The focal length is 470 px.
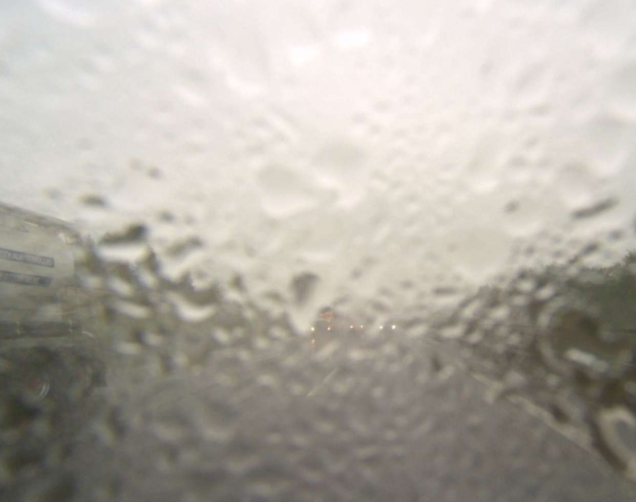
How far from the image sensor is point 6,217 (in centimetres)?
921

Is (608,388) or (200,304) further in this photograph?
(200,304)

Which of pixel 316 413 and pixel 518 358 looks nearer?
pixel 316 413

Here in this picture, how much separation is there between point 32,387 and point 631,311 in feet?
190

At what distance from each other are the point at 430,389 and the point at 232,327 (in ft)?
130

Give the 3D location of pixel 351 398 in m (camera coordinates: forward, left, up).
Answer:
(9.33, -0.75, -3.09)

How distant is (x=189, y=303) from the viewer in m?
52.4

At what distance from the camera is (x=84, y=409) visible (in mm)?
8695

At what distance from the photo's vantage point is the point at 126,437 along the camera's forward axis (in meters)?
7.11

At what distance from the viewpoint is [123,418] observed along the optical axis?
8.65 m

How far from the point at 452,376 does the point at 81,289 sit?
9.25m

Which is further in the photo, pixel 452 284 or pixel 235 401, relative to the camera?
pixel 235 401

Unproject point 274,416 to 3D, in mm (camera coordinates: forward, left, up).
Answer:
(8030, 703, -2930)

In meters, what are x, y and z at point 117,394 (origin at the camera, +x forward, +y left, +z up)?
(11.14, 4.51, -3.39)

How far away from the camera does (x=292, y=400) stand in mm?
9509

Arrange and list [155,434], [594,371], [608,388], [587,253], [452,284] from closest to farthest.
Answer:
1. [452,284]
2. [155,434]
3. [594,371]
4. [608,388]
5. [587,253]

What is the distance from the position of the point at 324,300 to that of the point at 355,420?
154 ft

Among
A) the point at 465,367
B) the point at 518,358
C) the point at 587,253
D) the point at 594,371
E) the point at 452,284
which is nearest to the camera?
the point at 452,284

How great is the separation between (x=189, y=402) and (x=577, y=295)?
229ft

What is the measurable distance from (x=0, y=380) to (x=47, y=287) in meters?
1.99

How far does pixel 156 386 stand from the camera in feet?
40.4

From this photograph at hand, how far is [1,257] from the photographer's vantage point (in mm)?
8848

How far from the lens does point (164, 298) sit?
144ft
